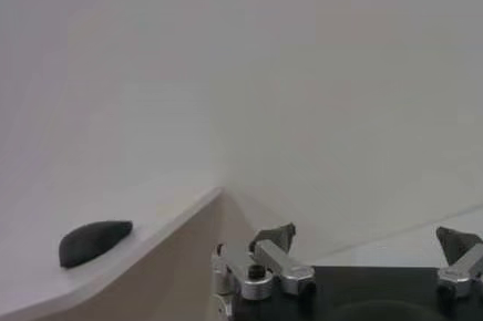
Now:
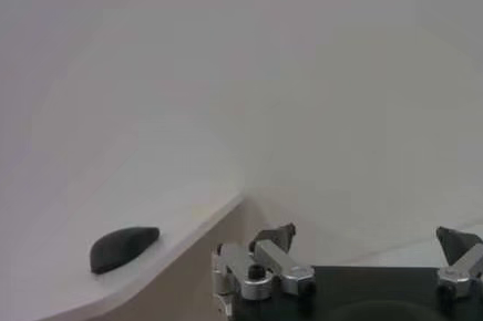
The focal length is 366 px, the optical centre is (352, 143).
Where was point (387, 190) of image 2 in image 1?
[362, 185]
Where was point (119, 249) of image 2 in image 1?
[90, 244]
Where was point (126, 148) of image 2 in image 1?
[99, 141]
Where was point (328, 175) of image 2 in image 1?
[304, 170]
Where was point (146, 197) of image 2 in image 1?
[120, 191]
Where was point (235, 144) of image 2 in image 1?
[211, 138]
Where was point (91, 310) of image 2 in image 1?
[58, 304]
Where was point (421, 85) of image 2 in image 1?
[396, 82]
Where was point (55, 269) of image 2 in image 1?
[23, 264]
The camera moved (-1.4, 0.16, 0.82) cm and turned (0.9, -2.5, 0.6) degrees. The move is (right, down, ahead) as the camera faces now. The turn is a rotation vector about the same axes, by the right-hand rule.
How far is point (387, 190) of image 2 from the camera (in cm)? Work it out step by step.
Match in image 1: (362, 185)
Lens distortion: small
With the camera's turn undone = (362, 185) rotated by (-0.9, 2.5, -0.6) degrees = (379, 191)
Shift in x = 379 - 387 = -8 px, too small to triangulate
Estimated depth ≈ 66.7 cm
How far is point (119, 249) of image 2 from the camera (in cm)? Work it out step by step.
Match in image 1: (90, 244)
Lens distortion: small
With the camera's turn undone = (90, 244) rotated by (-0.9, 2.5, -0.6) degrees = (113, 250)
Shift in x = 113 - 119 = -6 px, too small to triangulate
Estimated depth ≈ 48.0 cm
